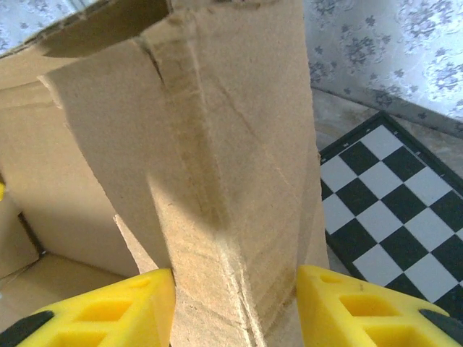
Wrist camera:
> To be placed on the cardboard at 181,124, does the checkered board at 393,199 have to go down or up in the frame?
up
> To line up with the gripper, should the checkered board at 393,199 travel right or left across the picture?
left
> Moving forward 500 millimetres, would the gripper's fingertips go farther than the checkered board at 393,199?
yes
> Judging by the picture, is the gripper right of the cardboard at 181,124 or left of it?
right
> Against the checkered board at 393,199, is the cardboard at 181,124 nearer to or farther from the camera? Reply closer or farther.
closer
